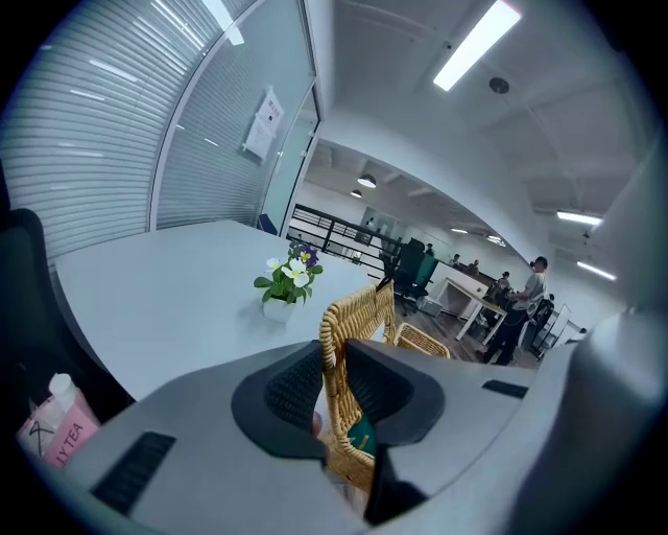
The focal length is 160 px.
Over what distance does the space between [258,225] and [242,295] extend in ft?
3.055

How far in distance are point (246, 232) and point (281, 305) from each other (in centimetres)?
73.0

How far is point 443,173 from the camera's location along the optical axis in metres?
2.231

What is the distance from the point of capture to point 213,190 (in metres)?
0.727

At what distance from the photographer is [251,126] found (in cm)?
75.0

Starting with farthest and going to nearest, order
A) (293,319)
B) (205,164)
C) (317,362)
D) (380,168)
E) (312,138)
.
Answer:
1. (380,168)
2. (312,138)
3. (205,164)
4. (293,319)
5. (317,362)

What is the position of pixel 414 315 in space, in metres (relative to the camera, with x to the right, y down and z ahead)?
(1.355, 0.839, 2.374)

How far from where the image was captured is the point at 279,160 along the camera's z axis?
1.310 m

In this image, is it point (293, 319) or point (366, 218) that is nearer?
point (293, 319)

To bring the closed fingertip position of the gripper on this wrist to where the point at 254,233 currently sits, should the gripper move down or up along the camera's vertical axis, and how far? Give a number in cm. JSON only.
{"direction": "up", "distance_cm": 24.0}

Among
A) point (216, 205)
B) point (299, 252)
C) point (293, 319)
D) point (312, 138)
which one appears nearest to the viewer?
point (293, 319)

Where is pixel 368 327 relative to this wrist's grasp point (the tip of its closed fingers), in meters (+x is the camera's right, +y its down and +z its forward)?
(0.027, 0.008, 0.034)

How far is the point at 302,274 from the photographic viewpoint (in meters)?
0.299

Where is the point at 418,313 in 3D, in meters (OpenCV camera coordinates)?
(1.462, 0.853, 2.455)

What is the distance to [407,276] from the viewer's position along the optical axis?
2.492 meters

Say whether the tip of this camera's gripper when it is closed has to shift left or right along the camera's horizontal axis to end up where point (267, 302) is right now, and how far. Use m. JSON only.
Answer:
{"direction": "left", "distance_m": 0.141}

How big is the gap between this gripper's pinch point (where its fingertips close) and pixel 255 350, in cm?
22.5

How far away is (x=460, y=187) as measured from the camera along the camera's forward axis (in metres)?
2.283

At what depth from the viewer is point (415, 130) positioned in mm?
2019

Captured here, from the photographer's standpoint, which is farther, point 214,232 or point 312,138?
point 312,138

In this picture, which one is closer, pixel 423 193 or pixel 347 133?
pixel 347 133

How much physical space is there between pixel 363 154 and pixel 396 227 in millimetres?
2598

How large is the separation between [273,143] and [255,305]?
4.583 feet

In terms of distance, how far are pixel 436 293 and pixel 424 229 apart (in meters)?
2.327

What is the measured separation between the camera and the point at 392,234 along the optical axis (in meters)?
4.403

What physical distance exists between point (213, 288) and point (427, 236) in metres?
5.161

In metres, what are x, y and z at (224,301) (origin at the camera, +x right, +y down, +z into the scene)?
(-0.252, 0.086, 0.321)
